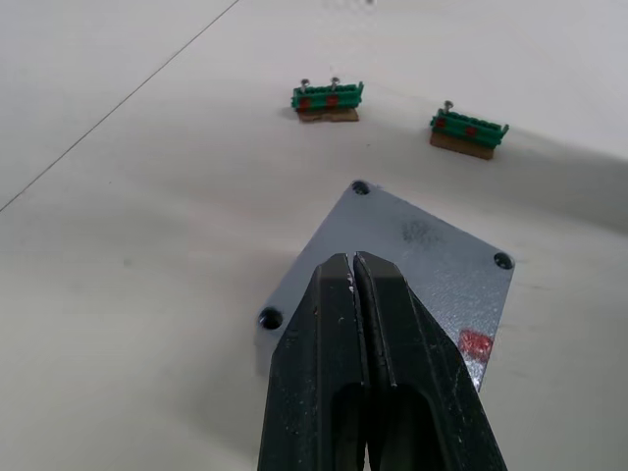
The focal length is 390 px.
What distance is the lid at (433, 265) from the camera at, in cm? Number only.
14.2
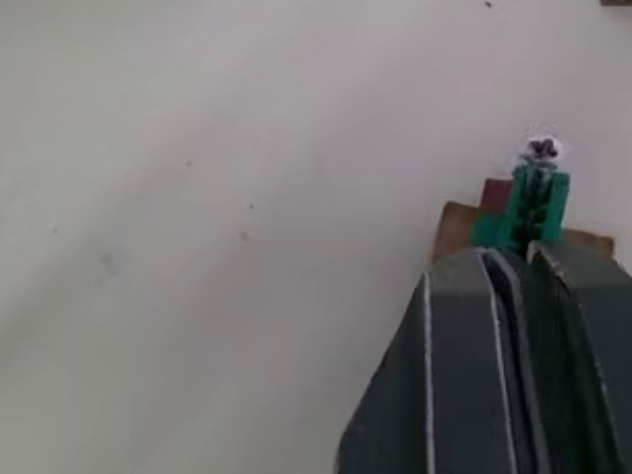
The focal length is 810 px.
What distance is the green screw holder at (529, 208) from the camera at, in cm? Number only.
10.4
